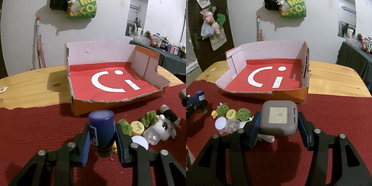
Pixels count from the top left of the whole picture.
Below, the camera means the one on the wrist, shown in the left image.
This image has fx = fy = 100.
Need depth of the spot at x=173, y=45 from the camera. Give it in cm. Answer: 133.4
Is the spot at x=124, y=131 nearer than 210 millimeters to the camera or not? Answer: yes
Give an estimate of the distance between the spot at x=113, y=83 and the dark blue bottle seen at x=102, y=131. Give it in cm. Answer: 24.6
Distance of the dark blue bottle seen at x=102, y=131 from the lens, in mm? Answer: 92
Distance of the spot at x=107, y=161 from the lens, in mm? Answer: 136
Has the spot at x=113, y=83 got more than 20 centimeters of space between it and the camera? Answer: yes
